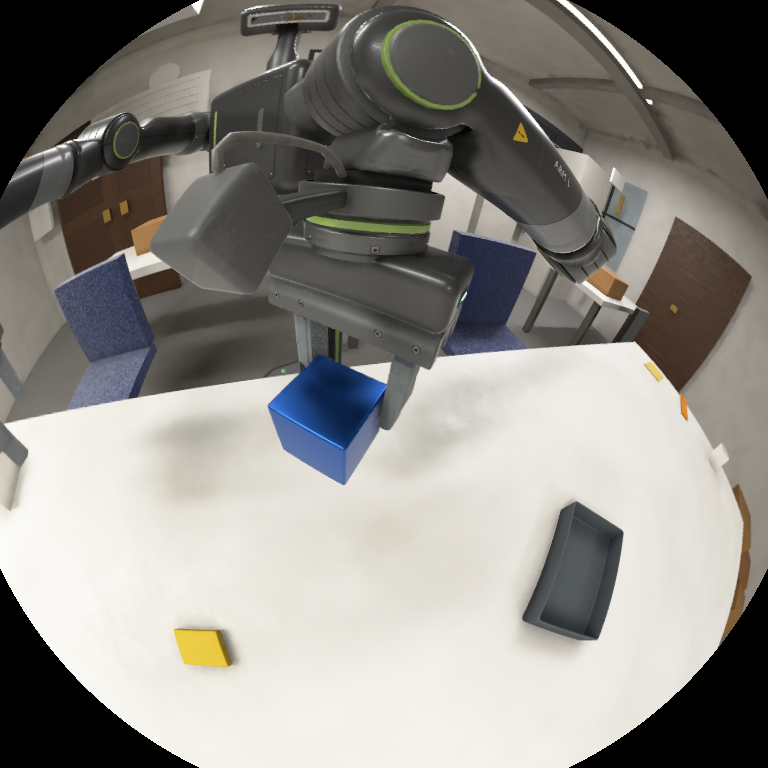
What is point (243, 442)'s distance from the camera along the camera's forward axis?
0.310 metres

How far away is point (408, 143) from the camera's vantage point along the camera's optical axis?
6.1 centimetres

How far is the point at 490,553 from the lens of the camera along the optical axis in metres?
0.249

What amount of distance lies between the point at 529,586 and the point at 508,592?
33mm

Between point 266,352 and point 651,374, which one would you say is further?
point 266,352

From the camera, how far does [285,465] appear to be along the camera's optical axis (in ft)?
0.984

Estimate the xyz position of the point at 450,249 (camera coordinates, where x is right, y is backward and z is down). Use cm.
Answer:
(25.4, -86.7, -51.4)

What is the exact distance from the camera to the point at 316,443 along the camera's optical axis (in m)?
0.151

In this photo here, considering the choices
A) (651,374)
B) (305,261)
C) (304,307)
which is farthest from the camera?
(651,374)

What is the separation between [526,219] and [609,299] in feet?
7.110

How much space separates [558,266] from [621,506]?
0.439 m

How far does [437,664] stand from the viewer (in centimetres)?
15.1

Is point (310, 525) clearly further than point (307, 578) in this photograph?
Yes

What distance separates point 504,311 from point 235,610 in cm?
137.2

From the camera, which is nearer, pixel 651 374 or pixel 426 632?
pixel 426 632

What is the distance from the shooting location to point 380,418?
0.628ft

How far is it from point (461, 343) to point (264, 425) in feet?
2.886

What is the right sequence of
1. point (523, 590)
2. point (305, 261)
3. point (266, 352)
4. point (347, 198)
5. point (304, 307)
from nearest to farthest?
point (347, 198) → point (305, 261) → point (304, 307) → point (523, 590) → point (266, 352)

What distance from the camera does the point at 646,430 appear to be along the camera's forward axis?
43.6cm

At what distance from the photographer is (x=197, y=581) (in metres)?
0.173

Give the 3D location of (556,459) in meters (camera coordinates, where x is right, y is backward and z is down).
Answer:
(0.293, -0.355, 0.128)

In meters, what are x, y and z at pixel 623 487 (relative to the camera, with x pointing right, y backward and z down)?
(0.471, -0.318, 0.203)

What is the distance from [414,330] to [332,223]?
0.194 feet
